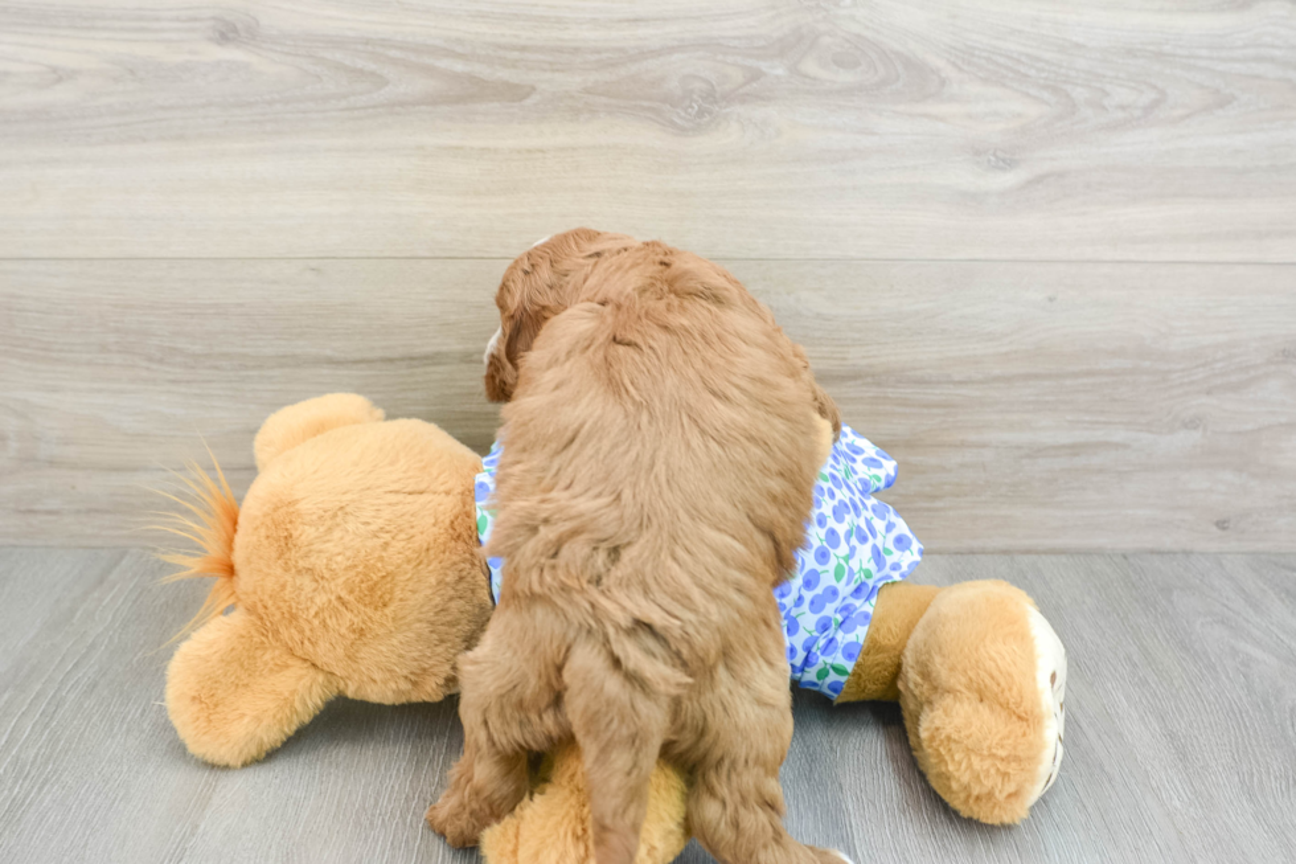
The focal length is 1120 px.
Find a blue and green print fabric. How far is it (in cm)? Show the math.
Location: (823, 561)
Endpoints: (478, 521), (910, 569)
Apparent size = sqrt((910 - 478)^2 + (569 - 521)^2) = 435 px
Real size ≈ 19.5 cm
Depth = focal length * real size / apparent size = 1120 * 19.5 / 435 = 50.2 cm
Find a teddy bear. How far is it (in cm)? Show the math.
Location: (429, 585)
Endpoints: (171, 559), (1063, 691)
Apparent size = sqrt((1063 - 171)^2 + (691 - 559)^2) = 902 px
Real size ≈ 39.0 cm
Depth = focal length * real size / apparent size = 1120 * 39.0 / 902 = 48.4 cm
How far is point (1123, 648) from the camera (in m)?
0.585
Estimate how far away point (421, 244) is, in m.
0.575
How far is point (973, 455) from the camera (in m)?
0.633
